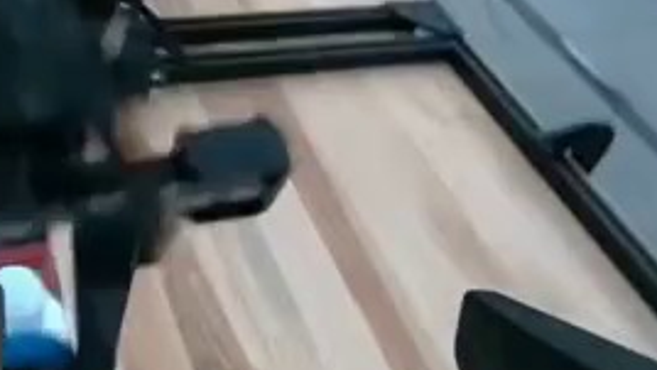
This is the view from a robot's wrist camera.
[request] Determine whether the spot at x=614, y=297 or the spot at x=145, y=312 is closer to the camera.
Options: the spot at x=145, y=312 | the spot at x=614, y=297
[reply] the spot at x=145, y=312
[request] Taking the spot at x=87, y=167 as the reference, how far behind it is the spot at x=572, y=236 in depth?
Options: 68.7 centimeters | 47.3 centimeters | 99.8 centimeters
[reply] 47.3 centimeters
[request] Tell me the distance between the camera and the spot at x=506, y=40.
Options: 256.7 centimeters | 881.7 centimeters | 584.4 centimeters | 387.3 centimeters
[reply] 256.7 centimeters
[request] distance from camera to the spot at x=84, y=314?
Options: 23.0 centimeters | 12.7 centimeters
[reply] 23.0 centimeters
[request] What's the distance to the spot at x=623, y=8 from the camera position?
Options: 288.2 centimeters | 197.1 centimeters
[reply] 288.2 centimeters
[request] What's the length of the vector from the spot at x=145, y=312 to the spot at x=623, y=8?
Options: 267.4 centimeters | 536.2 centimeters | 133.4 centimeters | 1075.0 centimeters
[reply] 267.4 centimeters
